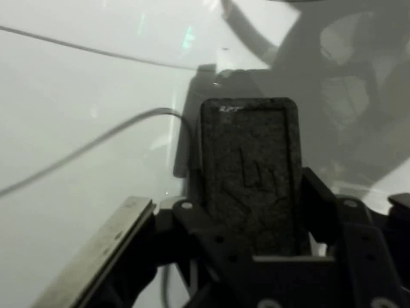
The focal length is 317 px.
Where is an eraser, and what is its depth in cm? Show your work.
Pixel: (250, 151)
Endpoints: (201, 181), (301, 172)
Apparent span = √((301 − 201)² + (181 − 172)²) = 100 px
Actual span ≈ 4.9 cm
Depth = focal length × actual span ÷ apparent span = 317 × 4.9 ÷ 100 = 15.5 cm
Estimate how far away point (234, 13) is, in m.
0.19
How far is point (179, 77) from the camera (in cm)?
19.1
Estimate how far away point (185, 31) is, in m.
0.19
